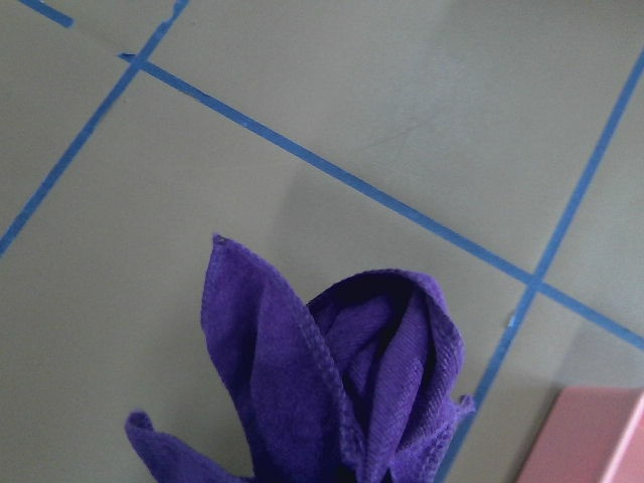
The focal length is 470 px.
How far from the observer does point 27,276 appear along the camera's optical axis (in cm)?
37.8

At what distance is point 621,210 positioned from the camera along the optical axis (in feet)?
1.371

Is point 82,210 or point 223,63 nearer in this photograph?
point 82,210

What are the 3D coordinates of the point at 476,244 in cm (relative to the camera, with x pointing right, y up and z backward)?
(13.3, -0.3, -40.5)

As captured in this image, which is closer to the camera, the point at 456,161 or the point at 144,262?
the point at 144,262

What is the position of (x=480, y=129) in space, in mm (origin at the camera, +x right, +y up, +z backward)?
(143, 101, -424)

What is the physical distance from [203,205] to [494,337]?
270 mm

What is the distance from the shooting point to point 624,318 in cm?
40.1

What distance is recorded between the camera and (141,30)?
1.383 feet

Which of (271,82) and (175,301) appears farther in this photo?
(271,82)

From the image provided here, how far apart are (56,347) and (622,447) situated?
407 millimetres

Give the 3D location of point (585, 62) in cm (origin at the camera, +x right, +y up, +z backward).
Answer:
(25.0, 16.9, -44.2)

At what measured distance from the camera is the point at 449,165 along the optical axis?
16.39 inches

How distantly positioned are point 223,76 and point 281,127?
0.070 meters

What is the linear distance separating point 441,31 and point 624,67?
180 mm

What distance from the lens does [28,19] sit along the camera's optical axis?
0.417 meters

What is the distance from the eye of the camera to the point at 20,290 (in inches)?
14.79

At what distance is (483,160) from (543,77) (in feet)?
0.342

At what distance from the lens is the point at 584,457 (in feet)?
1.030

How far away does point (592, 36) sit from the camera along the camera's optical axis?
0.448 meters

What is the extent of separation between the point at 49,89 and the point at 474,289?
408 millimetres
